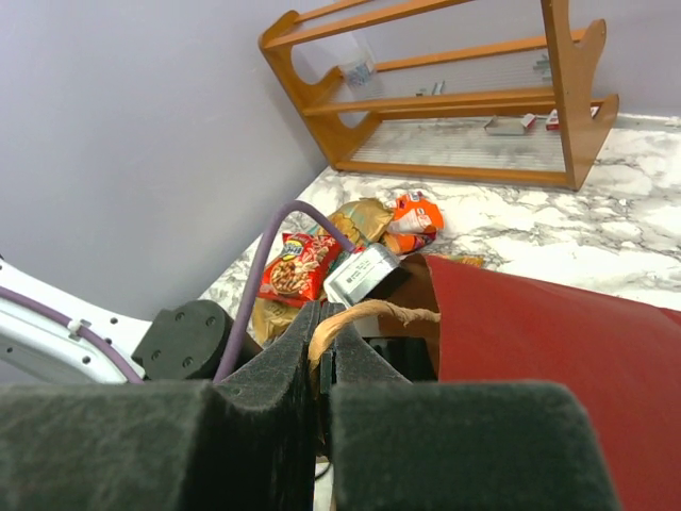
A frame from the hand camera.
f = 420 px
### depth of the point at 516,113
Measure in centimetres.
74.3 cm

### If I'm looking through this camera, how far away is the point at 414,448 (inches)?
1.2 in

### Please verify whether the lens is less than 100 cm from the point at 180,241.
yes

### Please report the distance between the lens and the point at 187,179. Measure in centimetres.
80.3 cm

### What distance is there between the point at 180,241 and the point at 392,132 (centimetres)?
50.3 cm

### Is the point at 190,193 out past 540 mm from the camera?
yes

